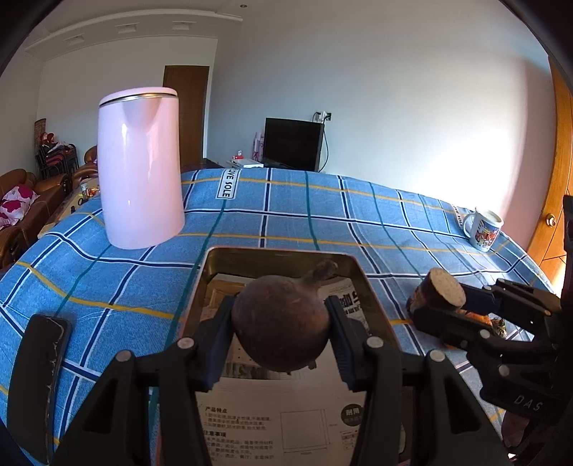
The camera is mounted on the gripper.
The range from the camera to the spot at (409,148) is 4 ft.
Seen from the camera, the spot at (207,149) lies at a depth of 13 ft.
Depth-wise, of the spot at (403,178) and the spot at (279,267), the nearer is the spot at (279,267).
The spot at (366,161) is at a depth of 5 ft.
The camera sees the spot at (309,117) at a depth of 6 ft.
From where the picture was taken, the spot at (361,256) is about 1 ft away.
